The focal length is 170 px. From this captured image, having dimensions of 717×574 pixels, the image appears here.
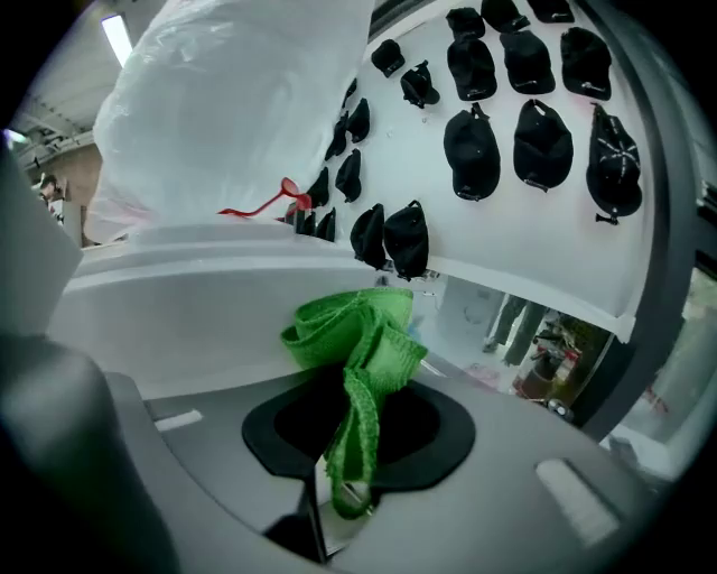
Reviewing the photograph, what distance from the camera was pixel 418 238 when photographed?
0.479 meters

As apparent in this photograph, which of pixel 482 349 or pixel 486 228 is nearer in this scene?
pixel 486 228

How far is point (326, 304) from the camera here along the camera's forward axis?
0.106 meters

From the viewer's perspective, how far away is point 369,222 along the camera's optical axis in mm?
642

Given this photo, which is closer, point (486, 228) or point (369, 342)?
point (369, 342)

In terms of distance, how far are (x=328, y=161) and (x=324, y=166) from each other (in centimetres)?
6.4

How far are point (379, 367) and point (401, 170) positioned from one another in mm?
673

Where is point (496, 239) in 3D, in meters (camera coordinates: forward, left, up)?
(0.351, -0.343, 0.112)

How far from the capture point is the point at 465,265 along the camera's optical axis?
16.90 inches

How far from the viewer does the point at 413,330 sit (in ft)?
2.204

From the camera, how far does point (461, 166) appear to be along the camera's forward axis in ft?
1.087

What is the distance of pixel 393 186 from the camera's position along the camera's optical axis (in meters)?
0.591

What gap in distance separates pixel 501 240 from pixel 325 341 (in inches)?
18.37

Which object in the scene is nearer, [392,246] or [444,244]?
[444,244]

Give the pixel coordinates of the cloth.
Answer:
(360,338)

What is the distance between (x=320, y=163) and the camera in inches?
39.61

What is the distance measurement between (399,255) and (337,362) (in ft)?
1.608

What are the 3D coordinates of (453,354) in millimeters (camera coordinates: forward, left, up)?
(546, -338, -259)
